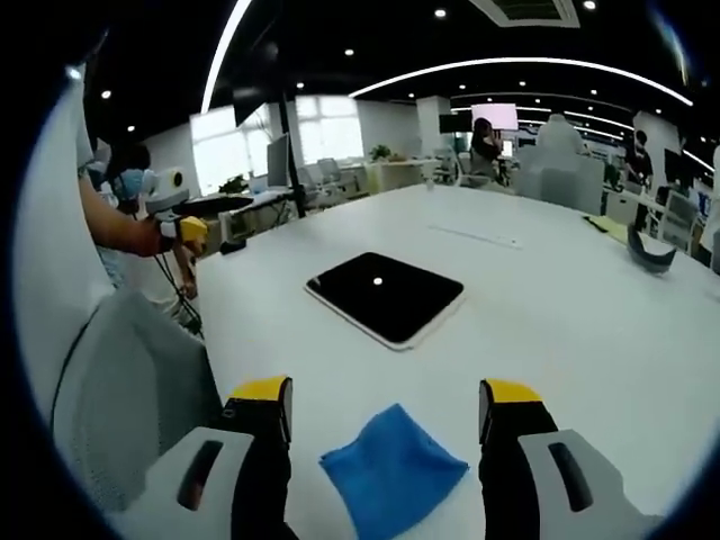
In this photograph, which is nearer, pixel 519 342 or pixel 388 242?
pixel 519 342

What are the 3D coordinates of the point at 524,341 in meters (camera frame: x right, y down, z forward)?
(0.181, 0.079, 0.238)

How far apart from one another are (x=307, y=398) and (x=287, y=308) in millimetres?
178

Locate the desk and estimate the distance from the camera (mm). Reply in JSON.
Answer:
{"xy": [563, 314], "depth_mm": 259}

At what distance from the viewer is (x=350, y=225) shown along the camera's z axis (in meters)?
0.703

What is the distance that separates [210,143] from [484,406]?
5085 millimetres

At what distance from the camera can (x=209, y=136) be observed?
3106mm

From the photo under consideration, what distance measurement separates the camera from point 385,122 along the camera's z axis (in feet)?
17.485

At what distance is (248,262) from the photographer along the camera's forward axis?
56.1 cm

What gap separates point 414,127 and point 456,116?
3229 mm

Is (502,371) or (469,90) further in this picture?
(469,90)

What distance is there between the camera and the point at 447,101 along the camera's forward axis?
511.8 cm

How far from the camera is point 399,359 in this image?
0.251m

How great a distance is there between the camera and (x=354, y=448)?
0.151 metres

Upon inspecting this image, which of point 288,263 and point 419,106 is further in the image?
point 419,106

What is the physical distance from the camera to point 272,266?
0.518m

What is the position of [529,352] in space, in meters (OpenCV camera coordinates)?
(0.178, 0.089, 0.221)

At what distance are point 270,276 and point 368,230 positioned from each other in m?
0.295
